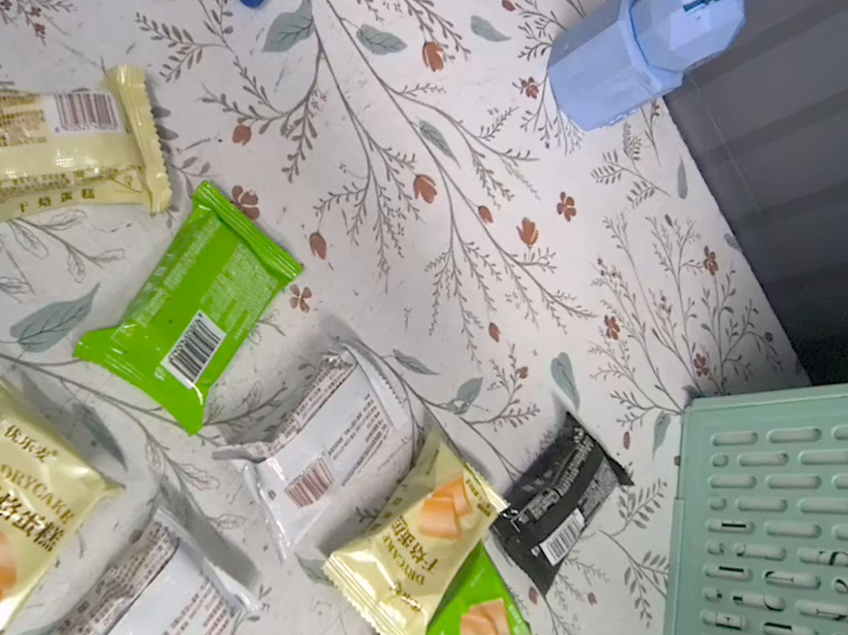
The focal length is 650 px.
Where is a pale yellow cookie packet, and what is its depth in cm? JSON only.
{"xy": [393, 572], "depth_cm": 27.5}
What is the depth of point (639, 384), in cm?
40.9
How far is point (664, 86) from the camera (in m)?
0.378
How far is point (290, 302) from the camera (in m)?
0.293
